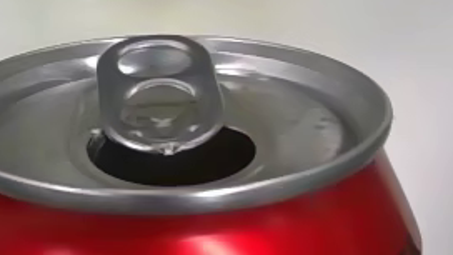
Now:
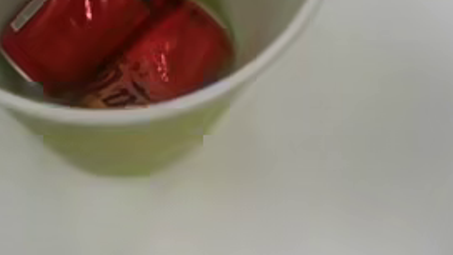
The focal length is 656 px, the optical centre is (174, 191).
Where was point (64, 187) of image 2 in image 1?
out of view
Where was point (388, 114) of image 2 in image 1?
out of view
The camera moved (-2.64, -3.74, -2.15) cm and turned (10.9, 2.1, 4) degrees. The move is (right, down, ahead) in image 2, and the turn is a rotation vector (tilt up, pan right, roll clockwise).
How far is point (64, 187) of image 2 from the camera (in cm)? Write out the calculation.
Same point in image 1: out of view, so can't triangulate
Depth ≈ 49.6 cm
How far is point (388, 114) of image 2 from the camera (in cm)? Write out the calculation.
Same point in image 1: out of view, so can't triangulate
Depth ≈ 52.1 cm
